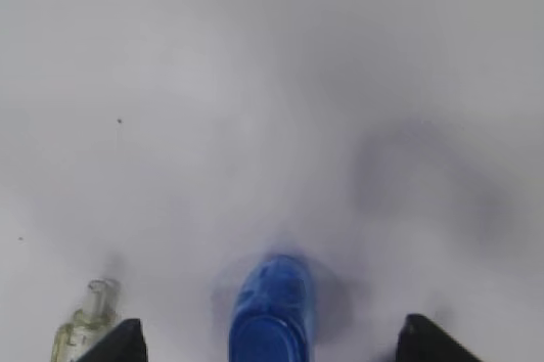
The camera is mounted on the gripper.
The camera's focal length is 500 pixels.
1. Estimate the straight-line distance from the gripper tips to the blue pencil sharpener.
Close to 0.3 inches.
